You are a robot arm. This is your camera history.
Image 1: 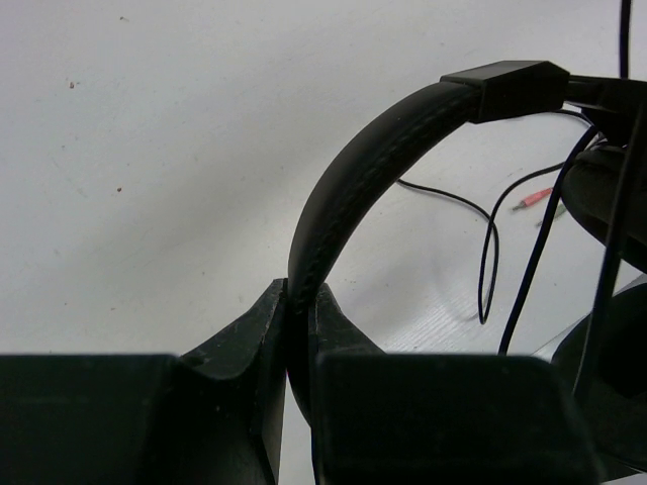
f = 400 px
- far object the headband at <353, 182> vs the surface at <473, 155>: surface at <473, 155>
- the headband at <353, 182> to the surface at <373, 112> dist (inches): 13
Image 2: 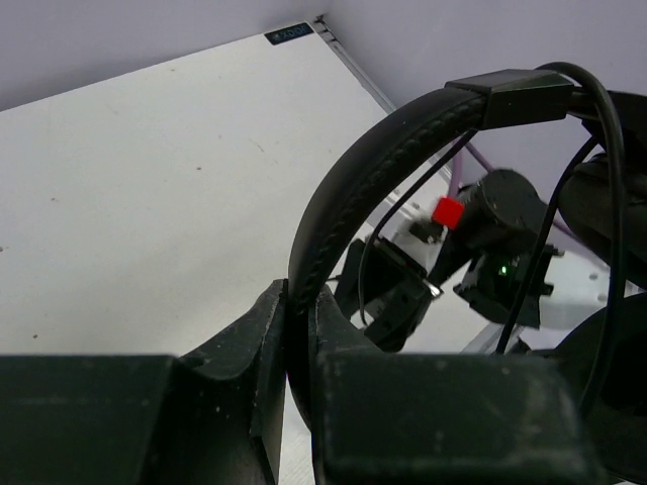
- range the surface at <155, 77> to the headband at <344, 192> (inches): 28
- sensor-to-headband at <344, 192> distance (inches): 4
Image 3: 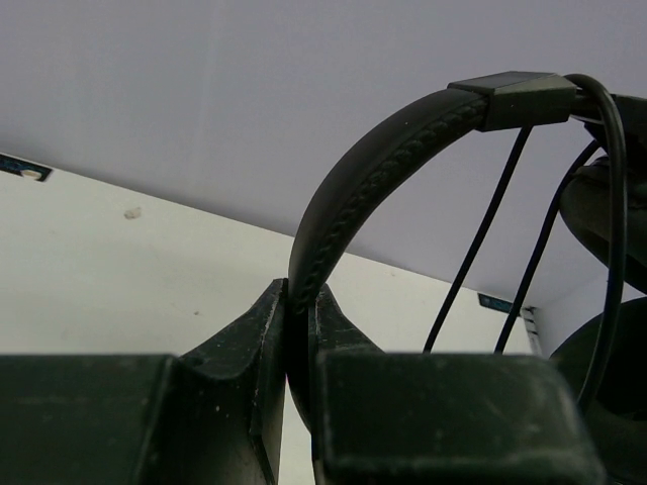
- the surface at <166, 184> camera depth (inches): 28
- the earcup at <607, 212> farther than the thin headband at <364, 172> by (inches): 1
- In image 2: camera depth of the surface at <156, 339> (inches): 21
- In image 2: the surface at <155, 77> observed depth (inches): 27
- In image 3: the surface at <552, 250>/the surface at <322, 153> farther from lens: surface at <552, 250>
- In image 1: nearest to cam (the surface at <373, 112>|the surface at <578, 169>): surface at <578, 169>
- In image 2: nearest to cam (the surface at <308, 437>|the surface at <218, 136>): surface at <308, 437>
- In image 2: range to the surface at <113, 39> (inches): 24
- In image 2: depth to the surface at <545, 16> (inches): 23
